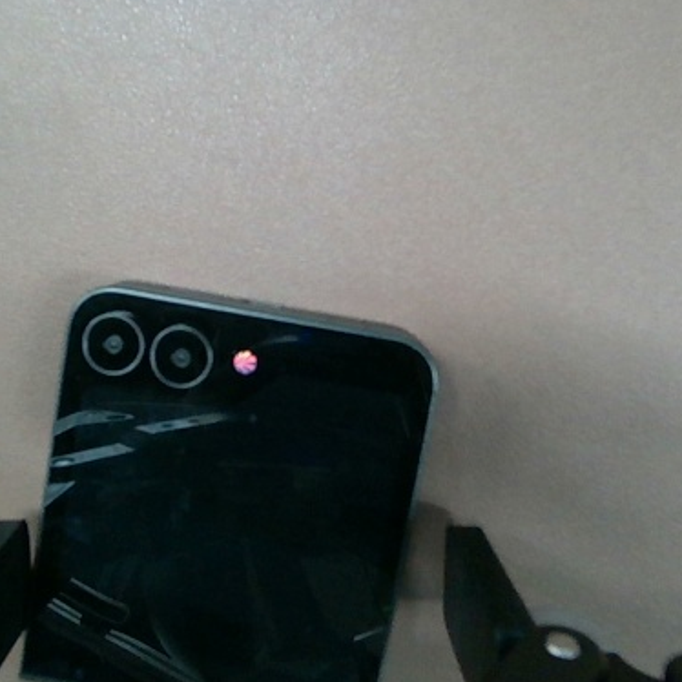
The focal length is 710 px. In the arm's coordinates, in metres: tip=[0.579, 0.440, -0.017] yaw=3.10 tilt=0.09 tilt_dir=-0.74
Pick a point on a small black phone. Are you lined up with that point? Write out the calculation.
Small black phone: at (232, 504)
Going straight down, the gripper lands at: (244, 542)
Error right in the image ≈ 0.001 m
Error up in the image ≈ 0.018 m
Image right, in the arm's axes = (cos(yaw), sin(yaw)) = (cos(3.10), sin(3.10)) = (-0.999, 0.042)
Image up, in the arm's axes = (-sin(yaw), cos(yaw)) = (-0.042, -0.999)
Move = error right * image right + error up * image up = 0.001 * (-0.999, 0.042) + 0.018 * (-0.042, -0.999) = (-0.002, -0.018) m
New position = tip + move = (0.579, 0.440) + (-0.002, -0.018) = (0.577, 0.422) m
Distance to move = sqrt((-0.002)^2 + (-0.018)^2) = 0.018 m
Lined up (within 0.02 m)? 0.018 < 0.02, so yes
